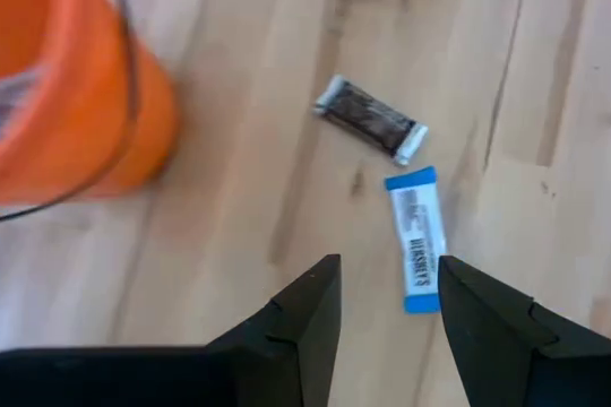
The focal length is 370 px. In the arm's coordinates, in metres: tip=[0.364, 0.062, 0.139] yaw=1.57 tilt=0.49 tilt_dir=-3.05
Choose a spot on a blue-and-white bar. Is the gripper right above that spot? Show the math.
Blue-and-white bar: at (416, 239)
Where the gripper would land: (383, 264)
Gap right in the picture ≈ 0.022 m
Gap up in the picture ≈ 0.017 m
Picture right, in the arm's axes = (cos(yaw), sin(yaw)) = (cos(1.57), sin(1.57)) = (0.001, 1.000)
Picture up, in the arm's axes = (-sin(yaw), cos(yaw)) = (-1.000, 0.001)
Move = gap right × picture right + gap up × picture up = 0.022 × (0.001, 1.000) + 0.017 × (-1.000, 0.001) = (-0.017, 0.022) m
Target = tip + move = (0.364, 0.062) + (-0.017, 0.022) = (0.347, 0.084) m
Distance to move = √((-0.017)² + 0.022²) = 0.028 m
Lined up (within 0.02 m)? 0.028 ≥ 0.02, so no
